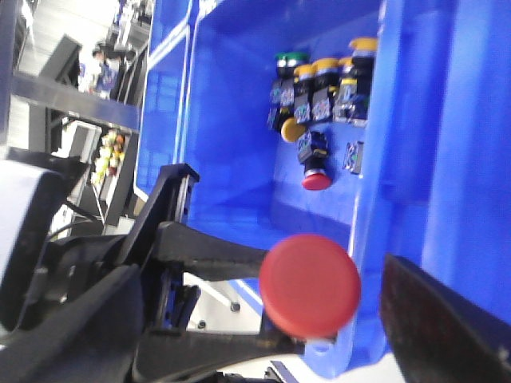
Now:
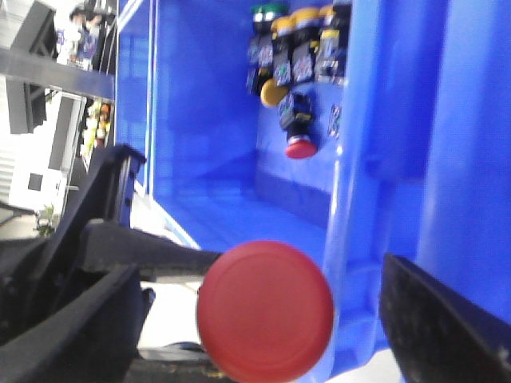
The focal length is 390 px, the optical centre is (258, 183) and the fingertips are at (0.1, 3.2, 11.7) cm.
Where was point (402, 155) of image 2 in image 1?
[412, 178]
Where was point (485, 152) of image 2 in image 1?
[476, 171]
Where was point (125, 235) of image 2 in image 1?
[191, 234]
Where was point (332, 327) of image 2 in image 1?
[359, 300]
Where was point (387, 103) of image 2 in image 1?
[401, 140]
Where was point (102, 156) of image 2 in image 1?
[168, 171]
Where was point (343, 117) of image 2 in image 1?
[365, 148]
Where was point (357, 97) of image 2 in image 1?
[377, 132]
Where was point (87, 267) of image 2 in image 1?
[161, 257]
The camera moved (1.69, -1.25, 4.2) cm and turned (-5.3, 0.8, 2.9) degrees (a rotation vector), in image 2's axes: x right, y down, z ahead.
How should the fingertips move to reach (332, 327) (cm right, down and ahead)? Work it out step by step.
Same point in image 1: (359, 300)
Lens distortion: small
Corrected for the turn = (359, 300) rotated by (5.3, -0.8, -2.9) degrees = (356, 256)
Parallax in y = 256 - 327 = -71 px
Pixels from centre = 256 - 183 = 73 px
Depth = (focal length * move down - pixels from centre * move ahead) / parallax = (390 * (-1.25) - 73 * 4.2) / (-71) = (-487.5 - 306.6) / (-71) = -794.1 / (-71) = 11.2 cm
Right of the camera = (x - centre x) * depth / focal length = (332 - 258) * 11.2 / 390 = 2.1 cm
Down from the camera = (y - centre y) * depth / focal length = (327 - 183) * 11.2 / 390 = 4.1 cm
From the fingertips = (right, down, depth) - fingertips = (2.1, 4.1, 11.2) - (0.1, 3.2, 11.7) = (2.0, 0.9, -0.5) cm
Would the fingertips close on that exact spot? maybe
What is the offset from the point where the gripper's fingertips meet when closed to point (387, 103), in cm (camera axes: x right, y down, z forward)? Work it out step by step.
Same point in image 1: (401, 140)
Lens distortion: small
Corrected for the turn = (401, 140) rotated by (5.3, -0.8, -2.9) degrees = (394, 96)
Parallax in x = 394 - 387 = 7 px, too small to triangulate
Depth ≈ 16.7 cm
Right of the camera = (x - centre x) * depth / focal length = (387 - 258) * 16.7 / 390 = 5.5 cm
Down from the camera = (y - centre y) * depth / focal length = (103 - 183) * 16.7 / 390 = -3.4 cm
From the fingertips = (right, down, depth) - fingertips = (5.5, -3.4, 16.7) - (0.1, 3.2, 11.7) = (5.4, -6.6, 5.0) cm
Would the fingertips close on that exact spot? no
